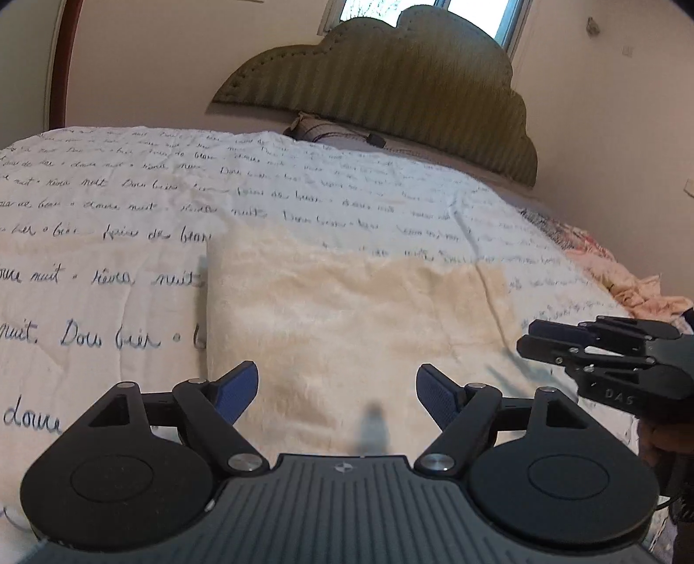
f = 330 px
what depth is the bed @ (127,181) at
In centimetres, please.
roughly 35.1 centimetres
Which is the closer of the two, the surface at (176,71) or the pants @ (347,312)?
the pants @ (347,312)
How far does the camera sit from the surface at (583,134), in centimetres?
roughly 169.3 centimetres
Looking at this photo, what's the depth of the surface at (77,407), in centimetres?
roughly 13.1 centimetres
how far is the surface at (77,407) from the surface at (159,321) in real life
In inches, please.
roughly 3.6 inches
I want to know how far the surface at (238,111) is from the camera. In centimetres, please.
roughly 127.4 centimetres
